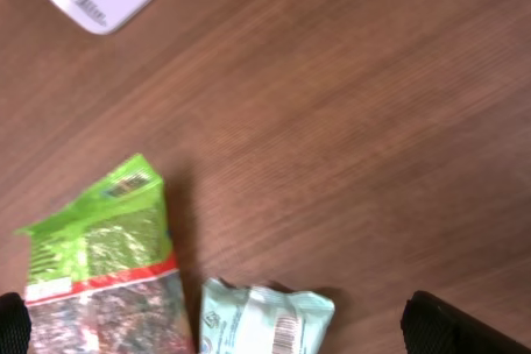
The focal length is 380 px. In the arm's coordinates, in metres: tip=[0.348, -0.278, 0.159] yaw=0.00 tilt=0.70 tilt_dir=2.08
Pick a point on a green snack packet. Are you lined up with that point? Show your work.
Green snack packet: pixel (262, 325)
Spot straight below the gripper: (312, 266)
Error right in the image ≈ -0.029 m
Error up in the image ≈ -0.036 m
Image right, in the arm's axes = (cos(yaw), sin(yaw)) = (cos(0.00), sin(0.00)) = (1.000, 0.000)
Image up, in the arm's axes = (-sin(yaw), cos(yaw)) = (0.000, 1.000)
Move = error right × image right + error up × image up = -0.029 × (1.000, 0.000) + (-0.036) × (0.000, 1.000) = (-0.029, -0.036) m
New position = tip + move = (0.348, -0.278) + (-0.029, -0.036) = (0.319, -0.314) m
Distance to move = √((-0.029)² + (-0.036)²) = 0.046 m
Lined up (within 0.02 m)? 0.046 ≥ 0.02, so no
